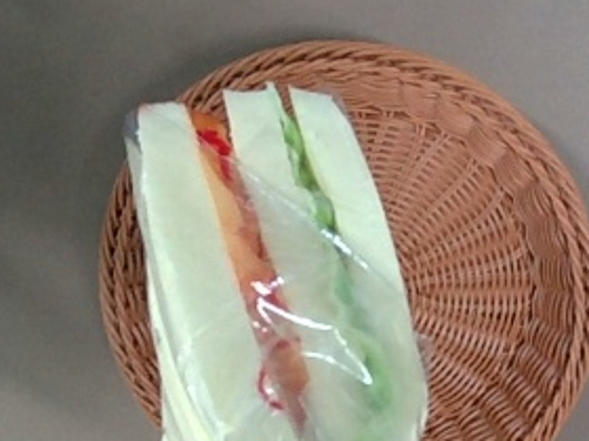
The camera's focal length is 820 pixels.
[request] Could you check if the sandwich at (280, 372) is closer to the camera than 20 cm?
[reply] yes
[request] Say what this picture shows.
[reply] A sandwich in clear plastic wrapping is in front of a brown woven basket on a grey surface.
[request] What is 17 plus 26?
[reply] 43
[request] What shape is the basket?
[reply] Round
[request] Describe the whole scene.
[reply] A brown woven basket sits on a plain grey surface. Over part of it is a sandwich in shiny clear wrapping, with pale bread and layers of orange, red and green filling.
